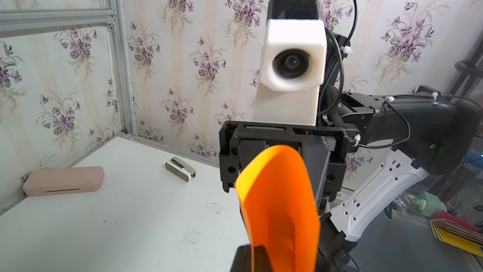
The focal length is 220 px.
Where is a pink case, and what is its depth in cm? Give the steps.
Position in the image: (77, 179)
Edge pixels: (62, 168), (64, 193)
Size in pixels = √((64 − 62)² + (193 − 168)²) = 25 px
Real size ≈ 6.9 cm
Depth = focal length × real size / size in pixels = 220 × 6.9 / 25 = 60.7 cm
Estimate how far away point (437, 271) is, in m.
0.600
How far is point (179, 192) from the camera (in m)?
0.652
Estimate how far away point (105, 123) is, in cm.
79.4
